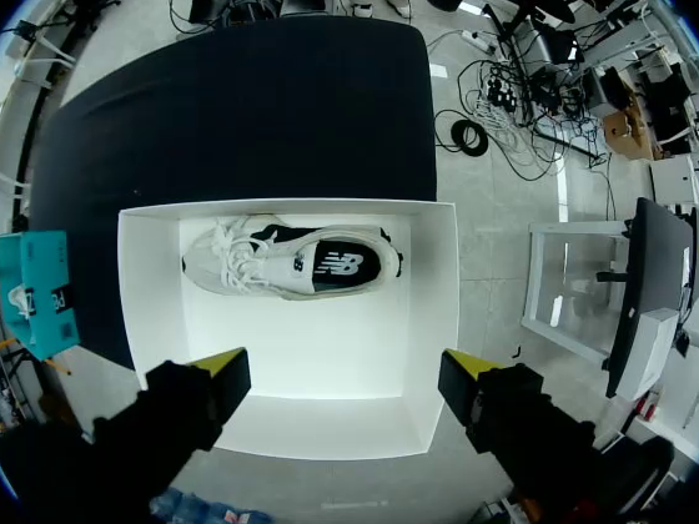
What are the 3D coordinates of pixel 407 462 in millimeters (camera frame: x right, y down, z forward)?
(375, 1252, 1268)

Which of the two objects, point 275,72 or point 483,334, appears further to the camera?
point 483,334

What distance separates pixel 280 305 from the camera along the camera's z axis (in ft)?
1.226

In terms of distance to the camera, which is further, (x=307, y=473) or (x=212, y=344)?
(x=307, y=473)

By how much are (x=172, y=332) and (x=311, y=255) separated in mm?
272

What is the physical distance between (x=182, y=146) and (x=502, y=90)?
1.561m

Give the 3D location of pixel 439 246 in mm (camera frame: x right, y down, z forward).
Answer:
(98, -17, 273)

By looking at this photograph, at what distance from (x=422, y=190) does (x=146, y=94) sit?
22.40 inches

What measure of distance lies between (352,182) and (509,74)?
1.587m

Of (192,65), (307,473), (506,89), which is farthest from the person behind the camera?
(307,473)

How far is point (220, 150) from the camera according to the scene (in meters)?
0.351

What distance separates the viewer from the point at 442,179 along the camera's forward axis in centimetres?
113.0

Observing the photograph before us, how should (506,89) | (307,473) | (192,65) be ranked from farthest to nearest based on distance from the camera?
(307,473), (506,89), (192,65)

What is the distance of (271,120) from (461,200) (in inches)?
40.32

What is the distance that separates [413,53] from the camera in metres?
0.347

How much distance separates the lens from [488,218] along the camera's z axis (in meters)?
1.155

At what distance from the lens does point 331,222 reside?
36.4 cm

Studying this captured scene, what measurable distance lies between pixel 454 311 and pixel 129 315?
37.6 centimetres

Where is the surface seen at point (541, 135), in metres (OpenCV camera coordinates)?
(1.110, -0.724, 1.083)

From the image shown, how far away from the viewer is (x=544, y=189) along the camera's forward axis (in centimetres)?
115.6

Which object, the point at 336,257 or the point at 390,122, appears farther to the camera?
the point at 390,122

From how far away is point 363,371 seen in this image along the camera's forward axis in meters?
0.388

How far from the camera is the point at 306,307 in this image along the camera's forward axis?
0.376 m
